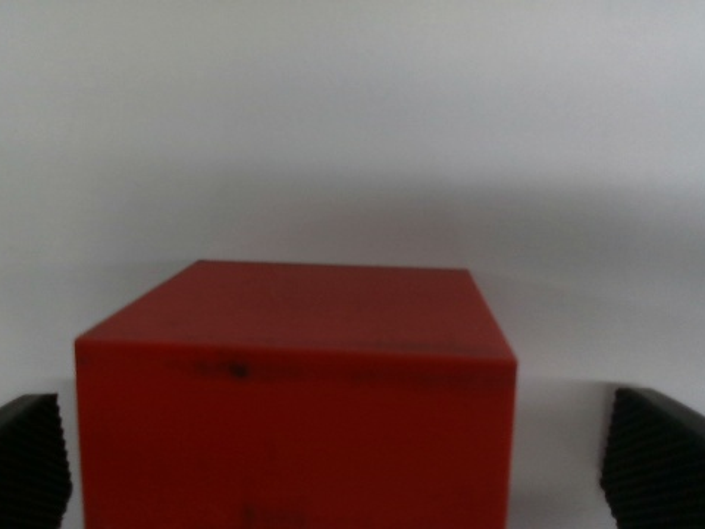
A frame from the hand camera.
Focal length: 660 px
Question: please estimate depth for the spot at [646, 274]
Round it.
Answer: Around 0.12 meters

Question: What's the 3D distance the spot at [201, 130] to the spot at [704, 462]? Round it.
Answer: Around 0.09 meters

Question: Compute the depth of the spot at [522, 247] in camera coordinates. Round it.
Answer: Around 0.12 meters

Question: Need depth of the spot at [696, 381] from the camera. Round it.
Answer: Around 0.13 meters

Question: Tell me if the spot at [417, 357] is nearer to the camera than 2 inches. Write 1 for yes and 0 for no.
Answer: 0

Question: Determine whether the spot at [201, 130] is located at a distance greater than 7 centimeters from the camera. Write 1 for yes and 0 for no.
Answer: 1

